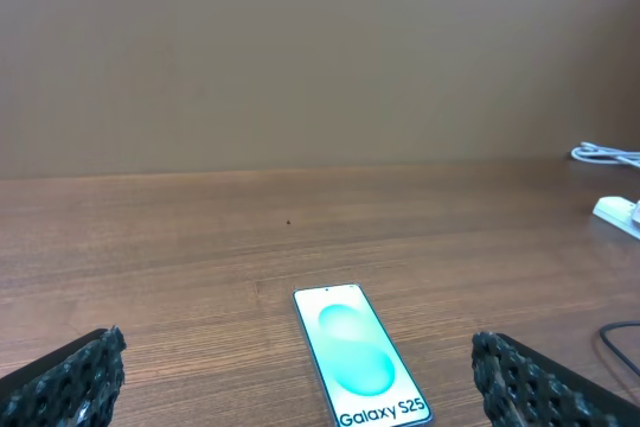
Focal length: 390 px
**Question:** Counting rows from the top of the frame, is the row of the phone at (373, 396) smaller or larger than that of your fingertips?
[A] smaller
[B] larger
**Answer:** [B] larger

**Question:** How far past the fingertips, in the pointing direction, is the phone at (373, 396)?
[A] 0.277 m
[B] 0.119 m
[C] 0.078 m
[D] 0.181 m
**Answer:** [B] 0.119 m

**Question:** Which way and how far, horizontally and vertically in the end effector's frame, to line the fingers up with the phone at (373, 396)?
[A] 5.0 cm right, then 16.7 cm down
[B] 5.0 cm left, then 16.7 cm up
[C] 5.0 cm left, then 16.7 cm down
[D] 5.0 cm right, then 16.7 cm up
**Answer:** [A] 5.0 cm right, then 16.7 cm down

